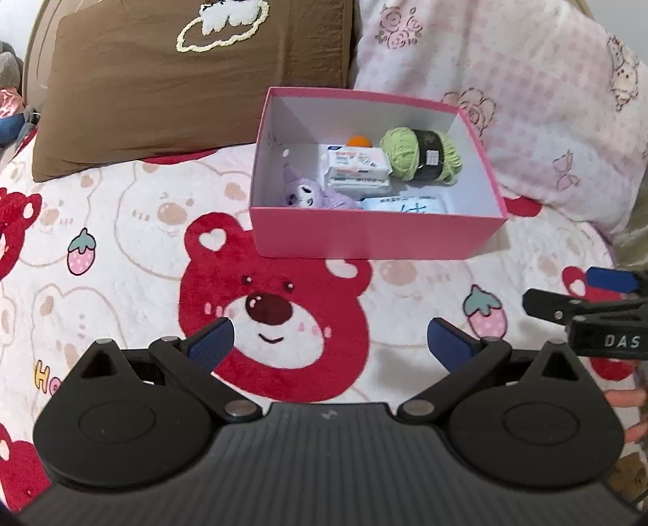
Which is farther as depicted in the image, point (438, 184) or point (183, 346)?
point (438, 184)

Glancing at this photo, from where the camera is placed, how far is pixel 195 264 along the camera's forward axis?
0.36 m

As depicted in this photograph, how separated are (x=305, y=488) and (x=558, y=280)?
514 mm

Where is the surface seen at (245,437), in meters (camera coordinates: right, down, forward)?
(-0.016, 0.037, 0.050)

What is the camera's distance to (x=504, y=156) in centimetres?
42.8

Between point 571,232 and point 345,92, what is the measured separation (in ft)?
1.57

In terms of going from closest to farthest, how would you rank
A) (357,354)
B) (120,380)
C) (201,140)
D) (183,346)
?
(120,380)
(183,346)
(357,354)
(201,140)

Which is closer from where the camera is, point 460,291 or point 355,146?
point 460,291

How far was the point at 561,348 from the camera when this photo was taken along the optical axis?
7.2 cm

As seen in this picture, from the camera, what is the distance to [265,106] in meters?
0.34

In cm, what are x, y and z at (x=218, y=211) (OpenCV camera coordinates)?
(-14.9, -5.5, 39.3)

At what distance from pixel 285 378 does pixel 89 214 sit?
39.6 centimetres

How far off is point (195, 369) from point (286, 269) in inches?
11.50

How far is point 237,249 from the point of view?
0.37 meters

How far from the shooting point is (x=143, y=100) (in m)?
0.38

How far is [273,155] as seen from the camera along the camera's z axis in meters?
0.44

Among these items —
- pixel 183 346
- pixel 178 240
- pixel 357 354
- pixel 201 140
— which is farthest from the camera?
pixel 201 140

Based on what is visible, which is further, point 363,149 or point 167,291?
point 363,149

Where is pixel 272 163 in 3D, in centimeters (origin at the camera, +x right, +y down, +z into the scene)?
(-8.3, -13.2, 43.6)

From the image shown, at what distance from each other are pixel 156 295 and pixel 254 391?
17.0 centimetres

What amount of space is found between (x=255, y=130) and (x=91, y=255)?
316 mm

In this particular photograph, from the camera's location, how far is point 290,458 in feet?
0.15

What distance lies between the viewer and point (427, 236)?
332mm
